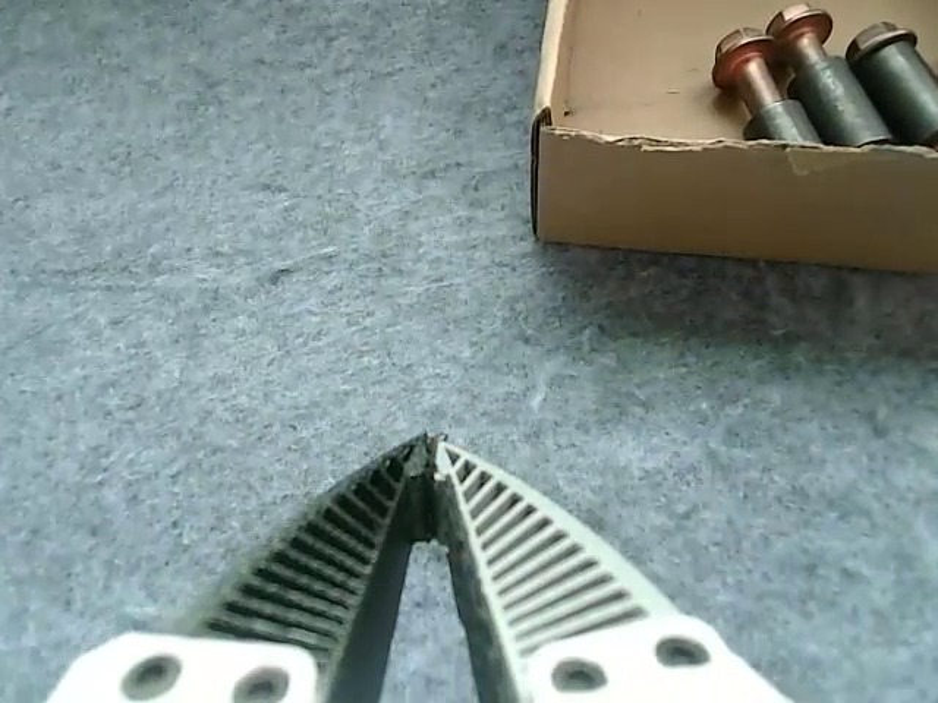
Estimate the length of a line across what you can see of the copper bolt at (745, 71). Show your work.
True span ≈ 2.6 cm
Endpoints: (742, 28), (749, 111)
Span in pixels = √((749 − 742)² + (111 − 28)²) = 83 px
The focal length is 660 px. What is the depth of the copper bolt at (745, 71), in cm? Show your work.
Distance = focal length × true span / span in pixels = 660 × 2.6 / 83 = 20.7 cm
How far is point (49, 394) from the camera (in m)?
0.197
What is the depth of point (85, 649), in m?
0.165
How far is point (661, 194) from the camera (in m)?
0.168
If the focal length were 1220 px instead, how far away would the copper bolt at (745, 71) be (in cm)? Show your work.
Distance = focal length × true span / span in pixels = 1220 × 2.6 / 83 = 38.2 cm
